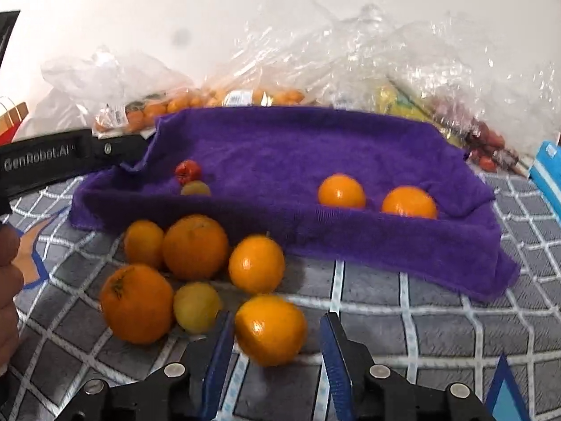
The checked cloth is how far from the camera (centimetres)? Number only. 12.1
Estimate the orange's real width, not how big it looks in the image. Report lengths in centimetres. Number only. 3.4
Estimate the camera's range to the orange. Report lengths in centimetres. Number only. 11.2
